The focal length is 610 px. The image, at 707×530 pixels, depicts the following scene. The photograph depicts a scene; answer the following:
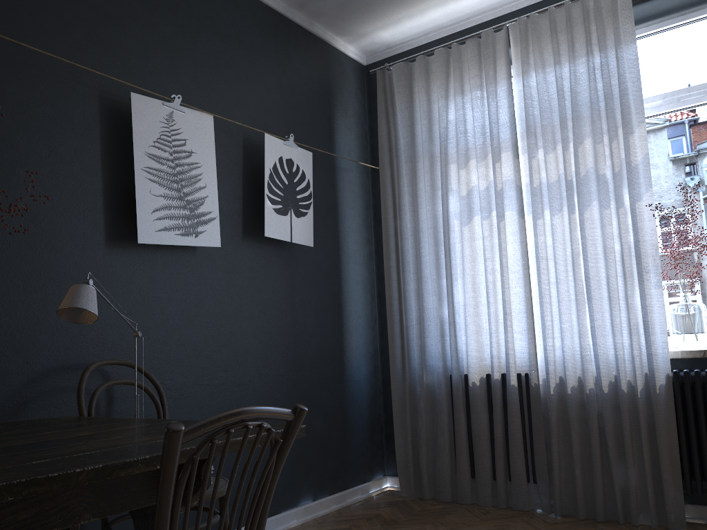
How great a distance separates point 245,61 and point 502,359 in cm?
222

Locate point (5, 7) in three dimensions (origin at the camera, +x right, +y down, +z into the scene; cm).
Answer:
(-132, -102, 232)

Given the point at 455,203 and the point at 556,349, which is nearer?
the point at 556,349

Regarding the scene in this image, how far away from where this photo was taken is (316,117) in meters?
3.87

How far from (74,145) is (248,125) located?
3.48ft

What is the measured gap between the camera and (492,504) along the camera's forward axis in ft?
11.3

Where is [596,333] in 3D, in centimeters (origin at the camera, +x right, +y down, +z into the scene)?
(125, 30, 314)

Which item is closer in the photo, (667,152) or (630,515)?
(630,515)

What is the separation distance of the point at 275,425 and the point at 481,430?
218cm

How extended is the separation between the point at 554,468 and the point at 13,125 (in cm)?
296

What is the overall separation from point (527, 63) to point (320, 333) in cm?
197

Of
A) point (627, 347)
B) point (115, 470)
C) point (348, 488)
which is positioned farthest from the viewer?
point (348, 488)

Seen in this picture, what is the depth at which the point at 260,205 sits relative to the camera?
336 cm

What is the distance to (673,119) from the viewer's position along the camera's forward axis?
341 centimetres

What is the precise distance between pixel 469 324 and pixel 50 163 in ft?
7.65

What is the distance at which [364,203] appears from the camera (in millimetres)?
4221

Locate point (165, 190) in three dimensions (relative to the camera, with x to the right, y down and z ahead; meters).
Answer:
(-0.84, -0.38, 2.72)

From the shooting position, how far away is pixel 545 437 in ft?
10.8

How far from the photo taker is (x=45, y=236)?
2354 millimetres

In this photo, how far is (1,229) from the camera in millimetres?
2222

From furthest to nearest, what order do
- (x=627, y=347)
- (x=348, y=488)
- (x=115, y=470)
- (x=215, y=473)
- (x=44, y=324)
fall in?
1. (x=348, y=488)
2. (x=627, y=347)
3. (x=215, y=473)
4. (x=44, y=324)
5. (x=115, y=470)

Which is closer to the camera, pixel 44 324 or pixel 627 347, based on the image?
pixel 44 324

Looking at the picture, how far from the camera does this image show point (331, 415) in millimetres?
3662
